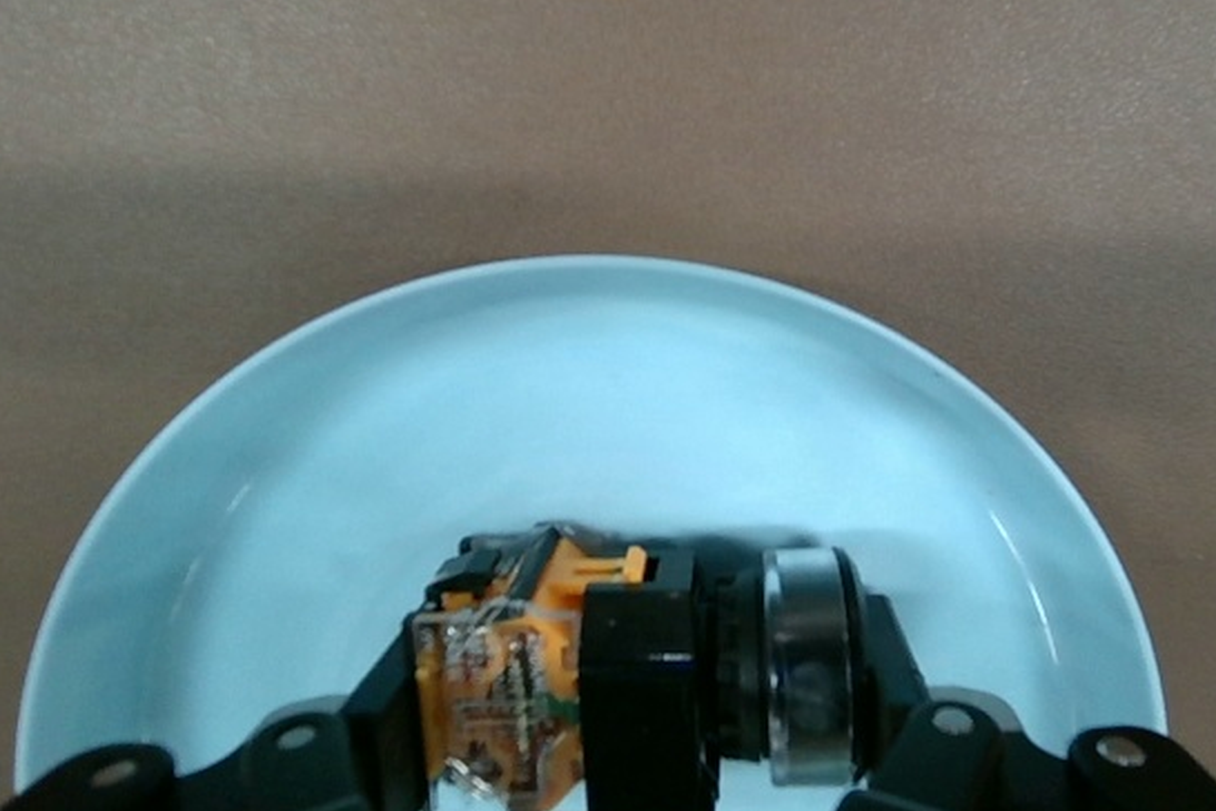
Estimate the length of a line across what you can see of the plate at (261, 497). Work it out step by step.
Real size: about 15.4 cm
Edge pixels: (88, 529), (1079, 495)
Size in the image = sqrt((1079 - 88)^2 + (529 - 495)^2) = 992 px
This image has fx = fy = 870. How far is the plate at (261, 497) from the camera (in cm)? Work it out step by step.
Depth = focal length * real size / size in the image = 870 * 15.4 / 992 = 13.5 cm
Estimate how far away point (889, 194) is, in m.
0.147
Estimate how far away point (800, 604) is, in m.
0.127
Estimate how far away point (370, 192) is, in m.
0.145
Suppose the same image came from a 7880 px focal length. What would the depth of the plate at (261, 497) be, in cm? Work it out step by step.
Depth = focal length * real size / size in the image = 7880 * 15.4 / 992 = 122.3 cm
